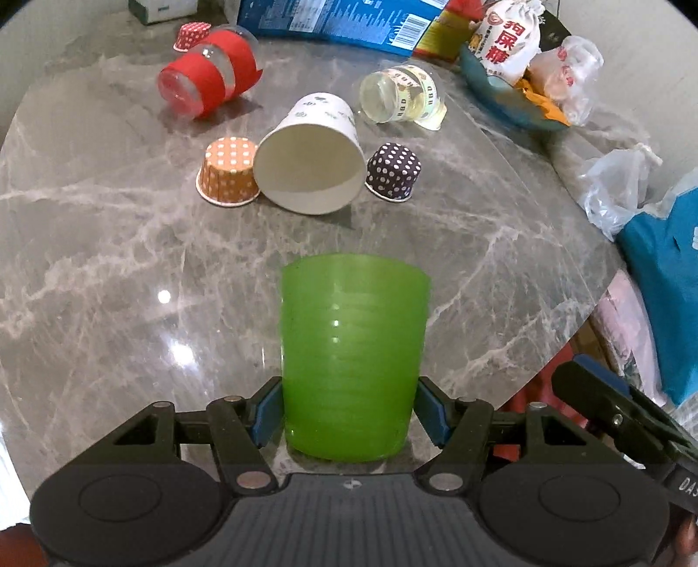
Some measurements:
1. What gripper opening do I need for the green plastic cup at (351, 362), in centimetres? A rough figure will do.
roughly 6 centimetres
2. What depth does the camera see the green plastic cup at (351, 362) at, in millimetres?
I'd estimate 120 millimetres.
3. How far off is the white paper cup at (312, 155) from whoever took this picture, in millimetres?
I'd say 177 millimetres.
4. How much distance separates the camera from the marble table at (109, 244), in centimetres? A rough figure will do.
Looks like 16 centimetres.
